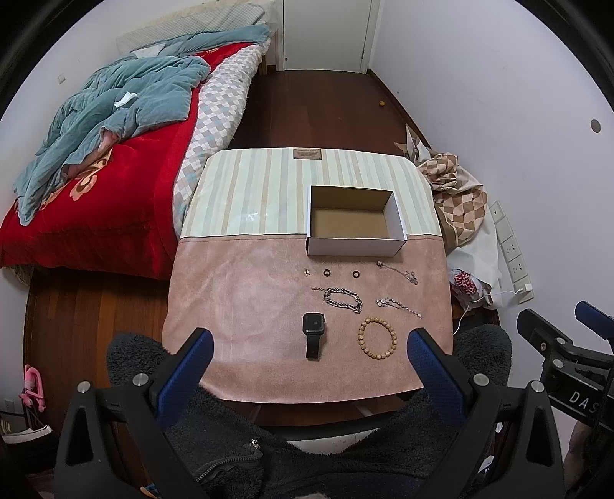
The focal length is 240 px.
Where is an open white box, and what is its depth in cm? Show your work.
Pixel: (354, 220)
Opposite edges: (310, 221), (401, 223)
Size in pixels = sqrt((401 - 310)**2 + (223 - 221)**2) = 91 px
True size ~ 18.9 cm
Depth = focal length * true size / size in pixels = 240 * 18.9 / 91 = 49.8 cm
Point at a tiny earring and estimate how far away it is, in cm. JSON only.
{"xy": [307, 271], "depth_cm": 44.7}
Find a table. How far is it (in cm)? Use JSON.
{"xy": [238, 291], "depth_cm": 42.5}
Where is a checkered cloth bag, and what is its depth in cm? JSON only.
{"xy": [456, 200], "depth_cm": 84.9}
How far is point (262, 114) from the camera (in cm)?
139.9
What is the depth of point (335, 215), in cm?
50.4
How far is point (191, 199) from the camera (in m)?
0.512
